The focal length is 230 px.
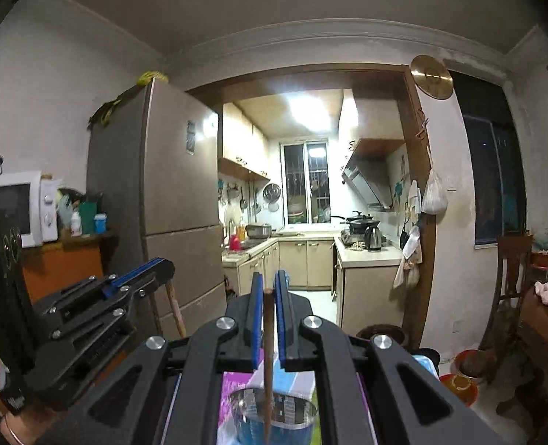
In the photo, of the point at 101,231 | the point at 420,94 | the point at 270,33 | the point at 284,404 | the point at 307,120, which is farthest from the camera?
the point at 307,120

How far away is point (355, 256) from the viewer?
5.452ft

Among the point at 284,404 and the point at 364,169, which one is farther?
the point at 364,169

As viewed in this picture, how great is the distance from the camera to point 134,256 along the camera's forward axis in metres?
0.814

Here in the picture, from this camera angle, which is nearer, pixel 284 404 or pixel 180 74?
pixel 284 404

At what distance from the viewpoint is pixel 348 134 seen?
6.514 feet

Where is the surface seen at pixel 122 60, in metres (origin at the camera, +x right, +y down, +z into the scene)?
(-1.098, -1.191, 1.035)

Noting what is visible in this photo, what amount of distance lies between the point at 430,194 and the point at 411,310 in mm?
854

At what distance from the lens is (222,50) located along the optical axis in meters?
1.341

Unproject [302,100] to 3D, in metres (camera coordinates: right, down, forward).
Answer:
(0.313, -1.335, 2.205)

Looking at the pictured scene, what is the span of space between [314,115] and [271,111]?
0.557 m

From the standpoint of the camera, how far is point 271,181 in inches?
139.79

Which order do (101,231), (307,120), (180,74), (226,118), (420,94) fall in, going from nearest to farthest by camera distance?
(101,231), (420,94), (180,74), (226,118), (307,120)

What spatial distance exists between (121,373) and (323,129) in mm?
3492

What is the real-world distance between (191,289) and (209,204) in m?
0.477

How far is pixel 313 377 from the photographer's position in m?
0.500

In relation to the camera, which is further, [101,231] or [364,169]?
[364,169]

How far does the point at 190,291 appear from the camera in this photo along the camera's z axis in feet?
3.311

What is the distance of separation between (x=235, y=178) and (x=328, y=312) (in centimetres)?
212.8

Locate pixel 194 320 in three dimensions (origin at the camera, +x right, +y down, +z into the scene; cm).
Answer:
(-39.8, 49.0, 100.2)

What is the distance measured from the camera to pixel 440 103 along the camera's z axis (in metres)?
1.045

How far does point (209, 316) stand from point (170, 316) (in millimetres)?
313

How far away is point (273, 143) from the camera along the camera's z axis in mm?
3537
